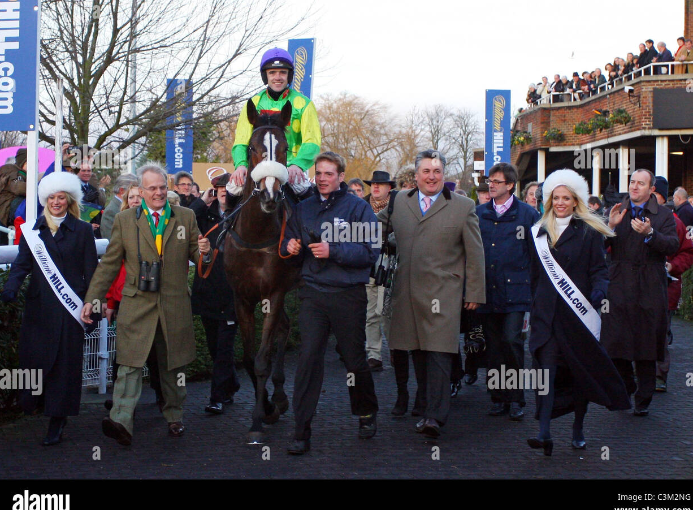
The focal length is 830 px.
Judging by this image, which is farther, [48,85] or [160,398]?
[48,85]

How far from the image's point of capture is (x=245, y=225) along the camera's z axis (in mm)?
6608

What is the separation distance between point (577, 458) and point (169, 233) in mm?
3481

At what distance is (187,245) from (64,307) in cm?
105

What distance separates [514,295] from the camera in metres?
7.33

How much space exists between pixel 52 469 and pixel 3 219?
5.09 metres

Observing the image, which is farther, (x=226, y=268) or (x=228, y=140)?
(x=228, y=140)

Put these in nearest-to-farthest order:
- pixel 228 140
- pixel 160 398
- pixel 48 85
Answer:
pixel 160 398 < pixel 48 85 < pixel 228 140

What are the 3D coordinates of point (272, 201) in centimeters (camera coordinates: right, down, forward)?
(-53, -39, 599)

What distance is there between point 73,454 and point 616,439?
4.10 metres

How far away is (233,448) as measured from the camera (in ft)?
20.0

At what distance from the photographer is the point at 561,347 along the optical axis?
6.06 metres

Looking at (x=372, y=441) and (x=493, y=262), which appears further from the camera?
(x=493, y=262)

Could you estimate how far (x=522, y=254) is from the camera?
7.50 metres

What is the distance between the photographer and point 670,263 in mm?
8285

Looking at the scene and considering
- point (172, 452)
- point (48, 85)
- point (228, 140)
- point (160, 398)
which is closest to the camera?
point (172, 452)

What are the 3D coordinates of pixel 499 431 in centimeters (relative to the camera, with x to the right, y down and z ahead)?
(126, 145, 682)

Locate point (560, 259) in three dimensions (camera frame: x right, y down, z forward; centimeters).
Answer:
(159, 3, 619)

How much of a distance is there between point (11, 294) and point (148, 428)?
1575mm

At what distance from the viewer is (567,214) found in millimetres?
6285

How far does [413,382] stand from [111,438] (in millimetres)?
3666

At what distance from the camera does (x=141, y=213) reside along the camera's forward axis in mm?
6457
